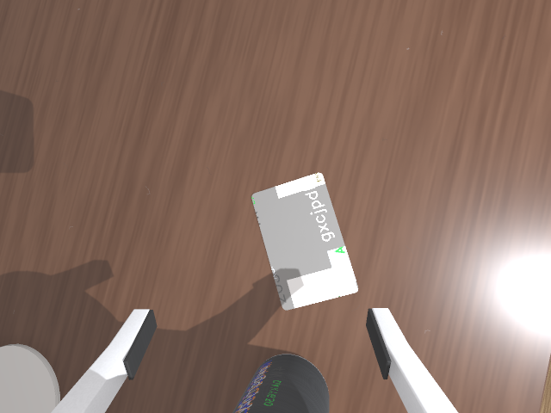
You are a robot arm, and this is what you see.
Now find how far the coaster at (x=27, y=381) is from the card at (x=304, y=243). Tell me briefly.
=> distance from the card at (x=304, y=243) to the coaster at (x=27, y=381) is roughly 24.6 cm
camera to the card at (x=304, y=243) distance pls
Tell me briefly.
=> From the lens, the card at (x=304, y=243) is about 21.8 cm away.
Find the depth of the coaster at (x=27, y=381). Tell me briefly.
=> The z-distance from the camera to the coaster at (x=27, y=381) is 24.6 cm.
Is the distance from the camera to the spot at (x=20, y=119) smaller than the distance from the camera to the spot at (x=471, y=250)?
=> no
